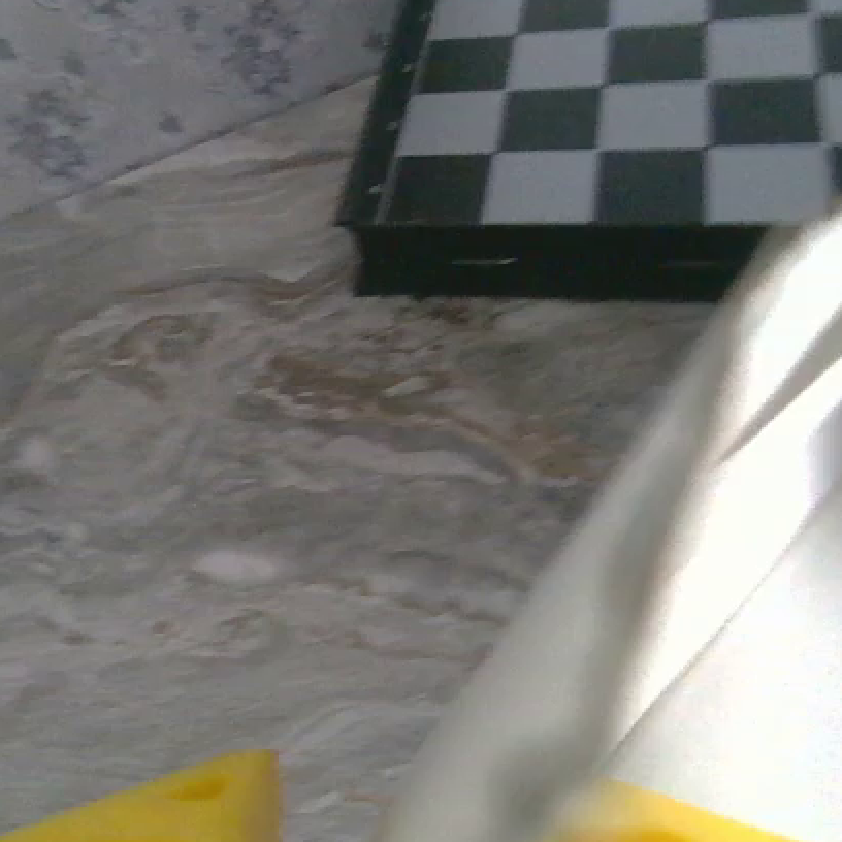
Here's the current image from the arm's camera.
- distance camera the black-and-white chessboard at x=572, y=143
Use metres. No need to be exact. Answer in JSON.
- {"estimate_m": 0.32}
- Does reaching the black-and-white chessboard mean moving the hand left or right? Answer in JSON.
- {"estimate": "right"}
